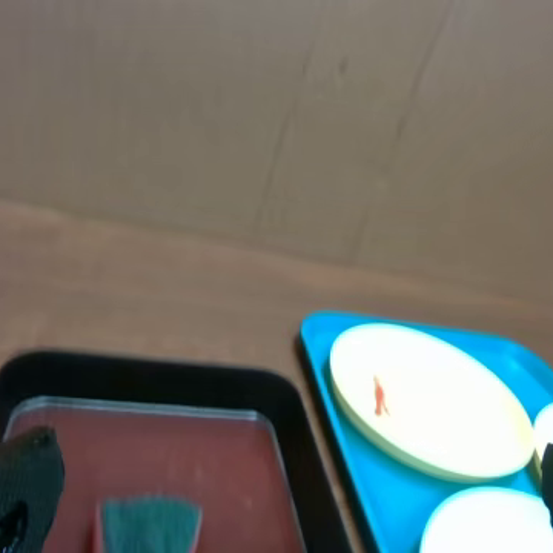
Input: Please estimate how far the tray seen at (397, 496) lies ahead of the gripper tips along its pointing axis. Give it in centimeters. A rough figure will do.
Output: about 17 centimeters
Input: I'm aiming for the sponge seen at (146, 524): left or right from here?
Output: left
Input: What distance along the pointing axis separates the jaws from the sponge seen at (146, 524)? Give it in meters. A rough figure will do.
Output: about 0.09 meters
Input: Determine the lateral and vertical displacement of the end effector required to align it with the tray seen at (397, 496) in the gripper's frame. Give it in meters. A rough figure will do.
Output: 0.06 meters right and 0.22 meters down
